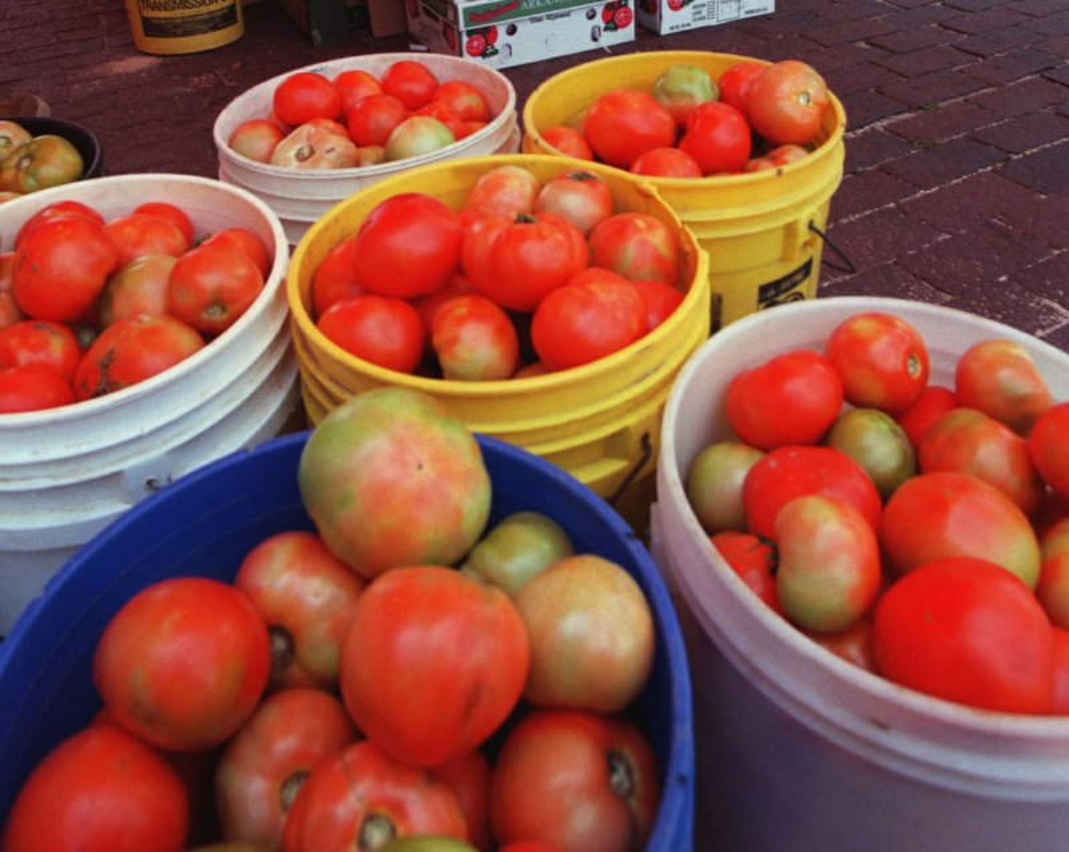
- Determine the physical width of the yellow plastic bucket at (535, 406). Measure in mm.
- 276 millimetres
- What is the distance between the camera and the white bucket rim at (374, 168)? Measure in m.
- 1.246 metres
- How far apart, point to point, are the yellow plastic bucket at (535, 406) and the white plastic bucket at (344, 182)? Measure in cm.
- 39.9 centimetres
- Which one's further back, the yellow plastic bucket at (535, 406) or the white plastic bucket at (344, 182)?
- the white plastic bucket
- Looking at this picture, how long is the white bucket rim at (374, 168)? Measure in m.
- 0.275 metres
